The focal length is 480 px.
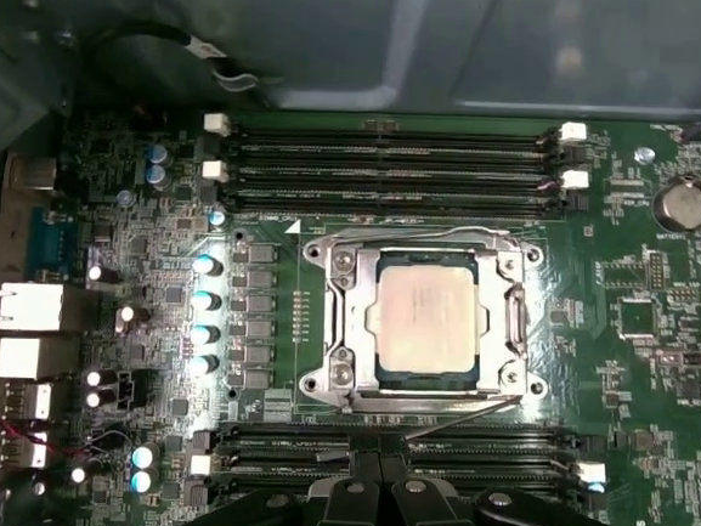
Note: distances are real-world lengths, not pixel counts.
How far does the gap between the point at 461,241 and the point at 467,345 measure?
0.044m

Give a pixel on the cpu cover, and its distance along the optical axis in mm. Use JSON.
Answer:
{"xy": [345, 317], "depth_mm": 197}

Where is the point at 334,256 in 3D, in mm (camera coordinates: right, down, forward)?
(-7, -2, 200)

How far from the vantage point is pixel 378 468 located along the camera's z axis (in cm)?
13.2

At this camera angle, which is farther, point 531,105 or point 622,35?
point 531,105

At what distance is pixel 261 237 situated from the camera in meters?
0.206

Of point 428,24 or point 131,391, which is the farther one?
point 131,391

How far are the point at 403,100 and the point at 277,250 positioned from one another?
84mm

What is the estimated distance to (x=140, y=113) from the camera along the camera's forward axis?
0.648 feet

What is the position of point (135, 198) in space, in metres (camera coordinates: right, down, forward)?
(-0.093, -0.028, 0.206)

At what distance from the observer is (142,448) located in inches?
7.32

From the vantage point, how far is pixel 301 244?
0.676 ft

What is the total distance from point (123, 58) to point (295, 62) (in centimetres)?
6.3

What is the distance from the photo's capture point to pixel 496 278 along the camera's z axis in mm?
199

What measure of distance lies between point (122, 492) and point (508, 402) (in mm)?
162

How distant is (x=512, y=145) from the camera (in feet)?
0.684

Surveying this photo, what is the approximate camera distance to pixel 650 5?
145 millimetres
